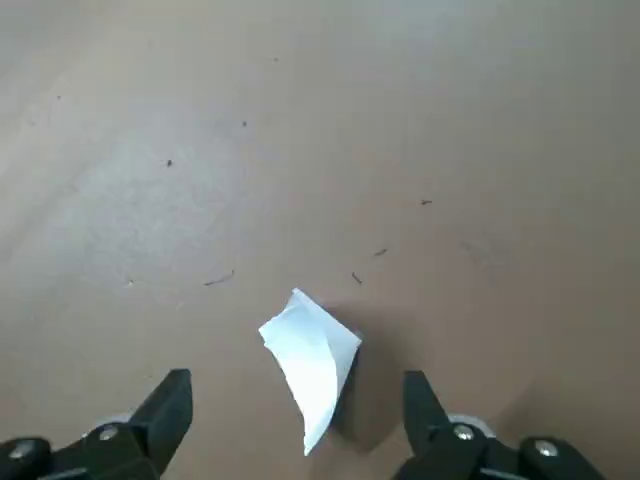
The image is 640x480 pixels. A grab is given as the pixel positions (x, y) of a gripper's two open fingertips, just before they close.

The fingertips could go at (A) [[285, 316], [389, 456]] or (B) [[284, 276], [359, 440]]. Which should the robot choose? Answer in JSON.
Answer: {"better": "B", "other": "slips"}

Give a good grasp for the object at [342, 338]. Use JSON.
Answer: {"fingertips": [[287, 280], [351, 442]]}

